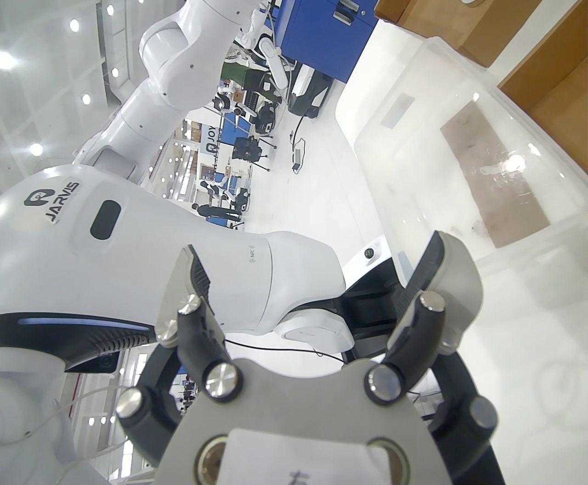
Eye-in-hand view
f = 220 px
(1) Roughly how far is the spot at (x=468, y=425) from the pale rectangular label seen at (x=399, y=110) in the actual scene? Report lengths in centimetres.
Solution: around 43.2 cm
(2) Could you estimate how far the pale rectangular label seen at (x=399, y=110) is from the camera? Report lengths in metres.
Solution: around 0.376 m
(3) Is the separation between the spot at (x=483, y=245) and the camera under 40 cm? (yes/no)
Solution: yes
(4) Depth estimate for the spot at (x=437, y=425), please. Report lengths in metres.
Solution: around 0.062 m
